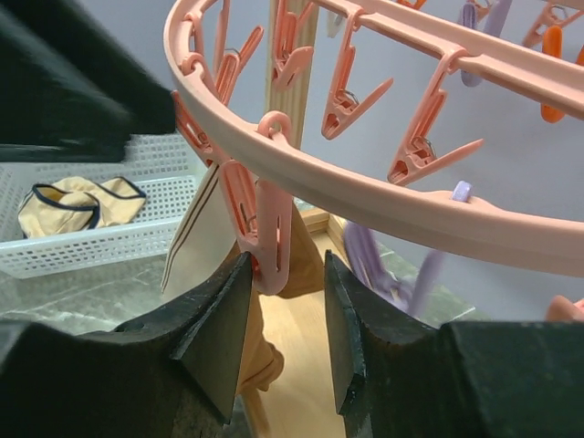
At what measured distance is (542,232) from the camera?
0.08m

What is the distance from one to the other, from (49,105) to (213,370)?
0.08 meters

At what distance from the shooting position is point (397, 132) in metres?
0.53

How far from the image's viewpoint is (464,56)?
0.14m

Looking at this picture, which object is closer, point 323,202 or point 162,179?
point 323,202

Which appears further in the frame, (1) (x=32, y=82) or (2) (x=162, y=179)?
(2) (x=162, y=179)

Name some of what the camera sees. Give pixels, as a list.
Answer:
- hanger (365, 196)

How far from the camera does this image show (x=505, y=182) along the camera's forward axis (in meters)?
0.44

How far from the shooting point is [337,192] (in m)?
0.10

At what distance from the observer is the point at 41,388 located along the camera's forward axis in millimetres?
36

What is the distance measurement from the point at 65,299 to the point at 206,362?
0.51 m

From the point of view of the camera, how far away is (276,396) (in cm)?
41.6

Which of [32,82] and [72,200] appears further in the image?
[72,200]

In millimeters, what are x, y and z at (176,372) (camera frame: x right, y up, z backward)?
(-22, -28, -64)

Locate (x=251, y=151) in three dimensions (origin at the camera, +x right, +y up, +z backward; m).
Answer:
(-0.014, 0.019, -0.107)

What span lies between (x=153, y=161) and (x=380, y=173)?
415 millimetres

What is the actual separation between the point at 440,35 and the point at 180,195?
1.905ft

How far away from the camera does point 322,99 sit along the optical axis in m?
0.60
